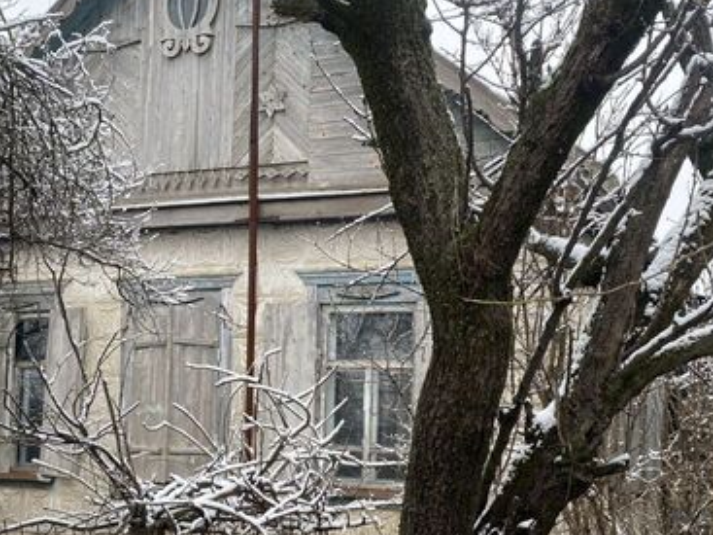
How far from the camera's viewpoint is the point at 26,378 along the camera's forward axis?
45.1 ft

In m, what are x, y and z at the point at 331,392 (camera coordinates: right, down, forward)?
(-0.23, 1.16, 11.79)

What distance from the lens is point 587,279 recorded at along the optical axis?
466cm

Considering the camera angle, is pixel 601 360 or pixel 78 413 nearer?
pixel 601 360

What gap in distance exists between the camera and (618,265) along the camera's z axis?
4.34 m

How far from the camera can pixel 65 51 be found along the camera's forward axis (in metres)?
10.4

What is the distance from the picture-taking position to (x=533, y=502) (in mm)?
4141

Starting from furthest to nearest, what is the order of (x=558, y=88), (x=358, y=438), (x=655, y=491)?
(x=358, y=438) > (x=655, y=491) > (x=558, y=88)

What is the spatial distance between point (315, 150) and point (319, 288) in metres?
1.34

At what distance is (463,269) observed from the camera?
391cm

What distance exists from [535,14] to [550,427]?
1.53 m

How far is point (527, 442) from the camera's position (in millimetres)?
4215

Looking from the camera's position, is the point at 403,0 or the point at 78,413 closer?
the point at 403,0

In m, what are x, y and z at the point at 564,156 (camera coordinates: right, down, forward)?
(0.63, -0.34, 3.82)

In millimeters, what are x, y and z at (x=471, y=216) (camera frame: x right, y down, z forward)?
(372, -164, 4089)

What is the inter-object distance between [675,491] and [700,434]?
468mm

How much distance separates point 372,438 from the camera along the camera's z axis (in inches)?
450

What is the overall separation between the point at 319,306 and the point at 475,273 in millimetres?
7943

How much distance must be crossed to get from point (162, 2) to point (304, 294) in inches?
146

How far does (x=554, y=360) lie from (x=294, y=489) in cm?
141

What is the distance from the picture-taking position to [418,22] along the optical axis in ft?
13.4

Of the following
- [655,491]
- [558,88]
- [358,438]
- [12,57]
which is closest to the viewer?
[558,88]

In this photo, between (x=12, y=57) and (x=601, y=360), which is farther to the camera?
(x=12, y=57)
